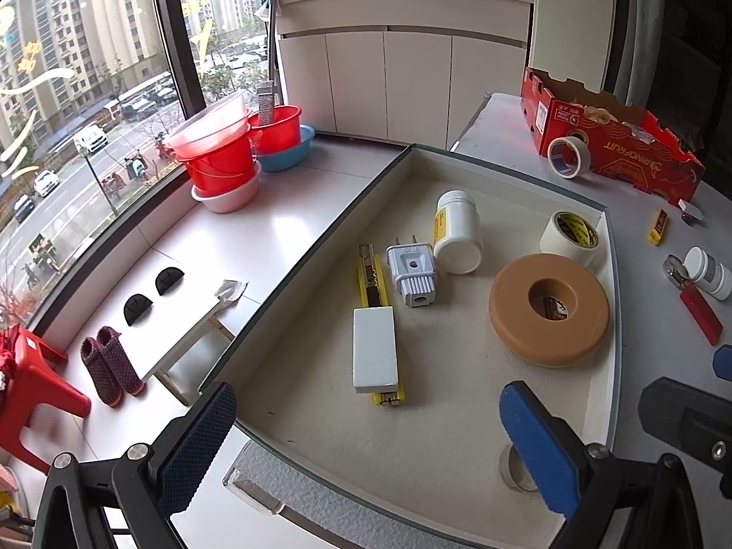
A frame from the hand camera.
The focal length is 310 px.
Input: Sweeping the white block at pixel (373, 325) closer to the tape roll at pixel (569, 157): fingers go on which side of the white block at pixel (373, 325), left or right, in the camera view?
[A] left [B] right
Output: [A] left
Input: If you flipped this picture across its horizontal axis, on which side of the tape roll would the white bottle at pixel (458, 242) be: left or right?
[A] left [B] right
Output: [A] left
Input: Of the white block at pixel (373, 325) and the tape roll, is the tape roll the one that isn't nearer the camera?
[A] yes [B] no
Output: [A] yes
